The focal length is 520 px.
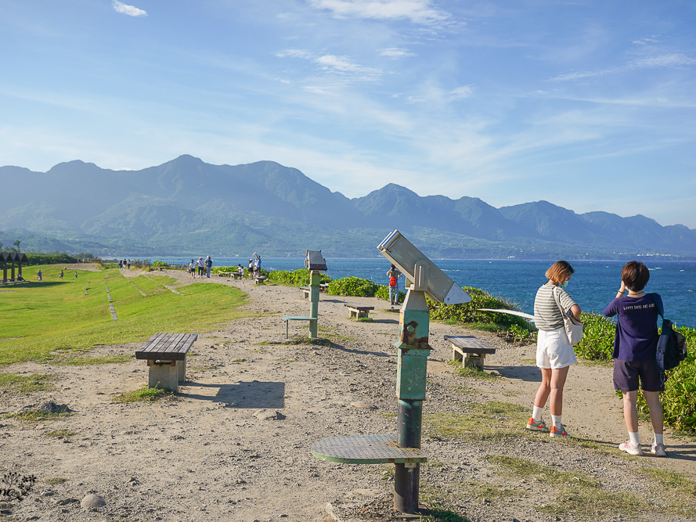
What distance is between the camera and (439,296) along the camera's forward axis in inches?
147

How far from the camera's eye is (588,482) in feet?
15.7

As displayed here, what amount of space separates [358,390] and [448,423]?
192cm

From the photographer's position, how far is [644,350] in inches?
213

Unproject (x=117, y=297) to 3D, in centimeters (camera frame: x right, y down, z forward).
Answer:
(-1502, 242, 3365)

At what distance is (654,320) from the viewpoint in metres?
5.41

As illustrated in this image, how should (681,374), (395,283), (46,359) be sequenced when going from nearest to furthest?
(681,374) → (46,359) → (395,283)

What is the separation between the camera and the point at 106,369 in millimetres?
9446

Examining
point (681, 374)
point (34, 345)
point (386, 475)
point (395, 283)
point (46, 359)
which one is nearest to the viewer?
point (386, 475)

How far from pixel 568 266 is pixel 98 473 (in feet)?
17.2

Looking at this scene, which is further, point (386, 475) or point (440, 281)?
point (386, 475)

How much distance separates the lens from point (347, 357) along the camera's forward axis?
10.9m

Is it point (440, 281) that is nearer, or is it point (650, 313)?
point (440, 281)

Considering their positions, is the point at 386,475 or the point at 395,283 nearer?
the point at 386,475

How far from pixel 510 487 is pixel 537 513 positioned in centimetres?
49

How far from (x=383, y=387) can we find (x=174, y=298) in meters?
20.8

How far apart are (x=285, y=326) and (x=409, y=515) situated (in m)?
11.0

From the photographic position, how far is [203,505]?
4.22 metres

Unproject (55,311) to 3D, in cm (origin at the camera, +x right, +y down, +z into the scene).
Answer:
(-1648, 284, 2899)

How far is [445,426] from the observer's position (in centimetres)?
640

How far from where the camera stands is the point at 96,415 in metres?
6.65

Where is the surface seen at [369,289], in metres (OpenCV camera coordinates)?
(1.08, 1.45, 25.94)

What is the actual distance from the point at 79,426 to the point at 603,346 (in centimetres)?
1009
